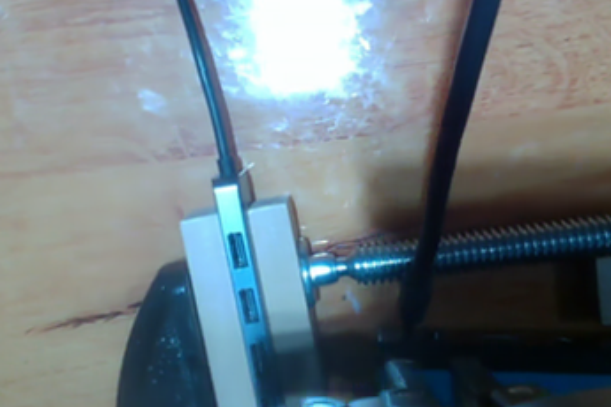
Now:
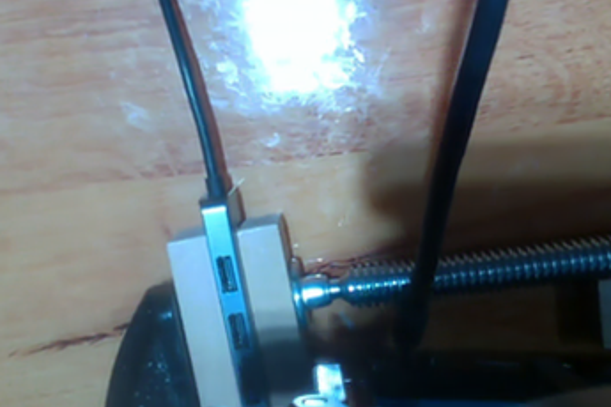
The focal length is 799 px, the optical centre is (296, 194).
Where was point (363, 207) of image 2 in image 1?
[368, 190]
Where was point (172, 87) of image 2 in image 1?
[185, 73]
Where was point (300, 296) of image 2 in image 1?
[308, 273]
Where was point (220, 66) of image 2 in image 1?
[231, 53]
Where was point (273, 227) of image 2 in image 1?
[282, 206]
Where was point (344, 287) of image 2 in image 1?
[350, 265]
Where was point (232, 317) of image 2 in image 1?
[243, 292]
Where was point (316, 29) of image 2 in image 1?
[323, 18]
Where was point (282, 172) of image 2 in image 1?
[290, 156]
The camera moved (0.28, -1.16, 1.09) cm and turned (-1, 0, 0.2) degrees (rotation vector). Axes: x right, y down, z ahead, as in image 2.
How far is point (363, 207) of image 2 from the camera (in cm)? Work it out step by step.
Match in image 1: (368, 190)
Lens distortion: small
Corrected for the turn = (368, 190) rotated by (1, 0, -0.2) degrees = (368, 176)
Disparity in y = 176 − 207 = -31 px
Pixels from centre = 176 − 194 = -18 px
Depth = (focal length × move down − pixels from centre × move ahead) ÷ disparity = (799 × (-1.16) − (-18) × 1.09) ÷ (-31) = (-926.84 − (-19.62)) ÷ (-31) = -907.22 ÷ (-31) = 29.3 cm
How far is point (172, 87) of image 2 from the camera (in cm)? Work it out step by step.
Match in image 1: (185, 73)
Lens distortion: small
Corrected for the turn = (185, 73) rotated by (1, 0, -0.2) degrees = (184, 59)
Disparity in y = 59 − 87 = -28 px
Pixels from centre = 59 − 194 = -135 px
Depth = (focal length × move down − pixels from centre × move ahead) ÷ disparity = (799 × (-1.16) − (-135) × 1.09) ÷ (-28) = (-926.84 − (-147.15)) ÷ (-28) = -779.69 ÷ (-28) = 27.8 cm
